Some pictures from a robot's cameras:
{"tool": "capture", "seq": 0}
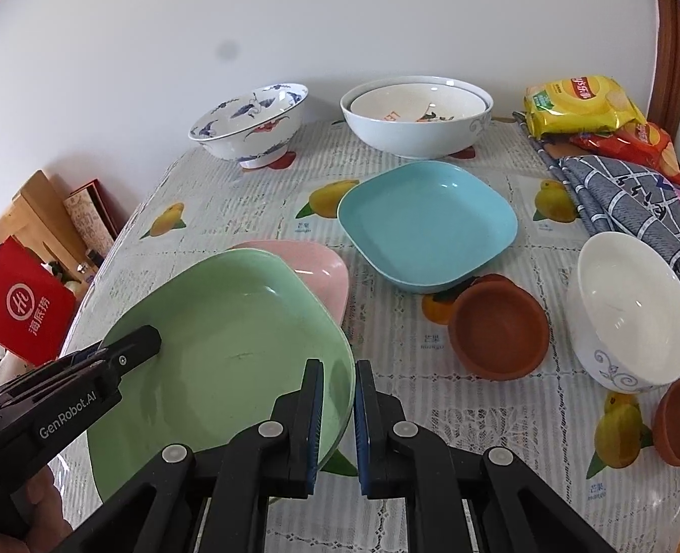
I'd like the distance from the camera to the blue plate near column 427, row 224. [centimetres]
27.7 centimeters

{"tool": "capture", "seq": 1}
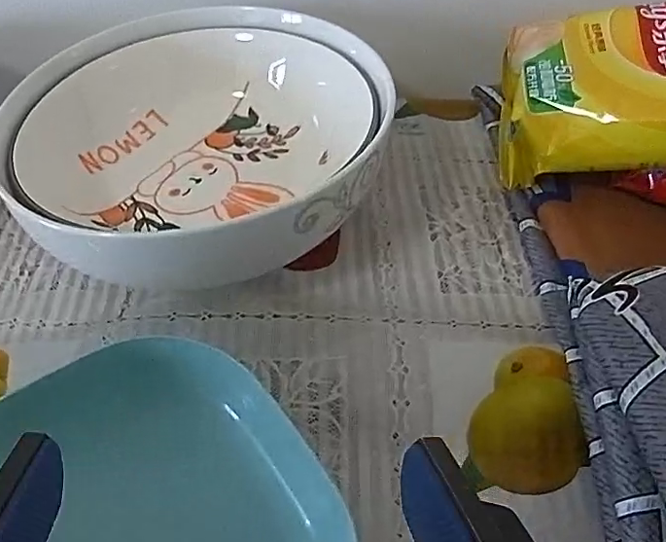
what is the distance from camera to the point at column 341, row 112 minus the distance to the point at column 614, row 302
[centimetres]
8.1 centimeters

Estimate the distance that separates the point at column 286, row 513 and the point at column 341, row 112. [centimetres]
19.6 centimeters

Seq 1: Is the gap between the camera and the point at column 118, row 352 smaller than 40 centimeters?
yes

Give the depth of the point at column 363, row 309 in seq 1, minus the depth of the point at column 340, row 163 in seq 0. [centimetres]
-11.4 centimeters

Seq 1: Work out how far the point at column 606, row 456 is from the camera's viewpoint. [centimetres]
20.5 centimeters

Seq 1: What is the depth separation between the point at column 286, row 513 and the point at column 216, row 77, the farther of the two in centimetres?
14.3 centimeters

